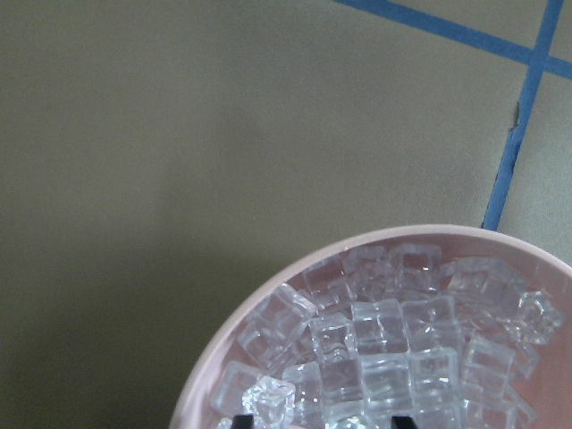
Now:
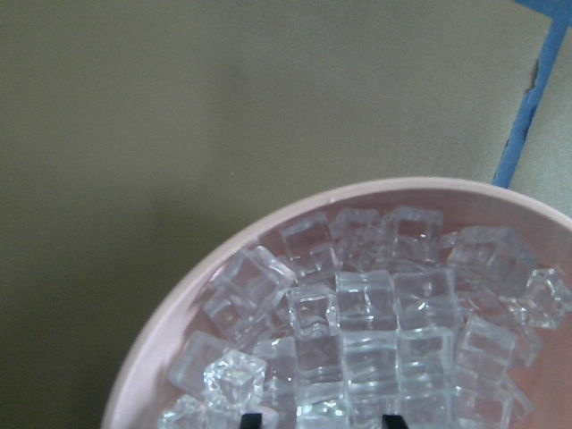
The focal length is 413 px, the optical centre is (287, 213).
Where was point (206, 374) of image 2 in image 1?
[245, 399]
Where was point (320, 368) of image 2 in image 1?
[342, 389]
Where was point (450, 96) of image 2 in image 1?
[442, 139]
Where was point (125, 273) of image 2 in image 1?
[163, 311]
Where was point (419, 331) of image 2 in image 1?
[428, 351]
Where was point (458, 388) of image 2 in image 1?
[466, 401]
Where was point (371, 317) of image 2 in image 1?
[384, 341]
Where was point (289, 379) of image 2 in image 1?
[315, 400]
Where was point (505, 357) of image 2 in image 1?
[504, 371]
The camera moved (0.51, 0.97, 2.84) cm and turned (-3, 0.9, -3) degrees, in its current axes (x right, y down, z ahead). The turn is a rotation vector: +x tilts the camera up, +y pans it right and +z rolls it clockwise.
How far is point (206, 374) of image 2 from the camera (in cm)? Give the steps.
In image 1: (245, 399)
Lens distortion: small
Corrected for the turn = (245, 399) rotated by (3, -0.9, 3) degrees = (230, 371)
Disparity in x = 230 - 206 = 24 px
Pixels from centre = 230 - 287 = -57 px
Depth = (focal length * move right - pixels from centre * move ahead) / disparity = (413 * 0.51 - (-57) * 2.84) / 24 = (210.63 - (-161.88)) / 24 = 372.51 / 24 = 15.5 cm
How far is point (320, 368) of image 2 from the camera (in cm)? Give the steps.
In image 1: (342, 389)
Lens distortion: small
Corrected for the turn = (342, 389) rotated by (3, -0.9, 3) degrees = (326, 366)
Disparity in x = 326 - 320 = 6 px, too small to triangulate
Depth by eye ~ 17.5 cm
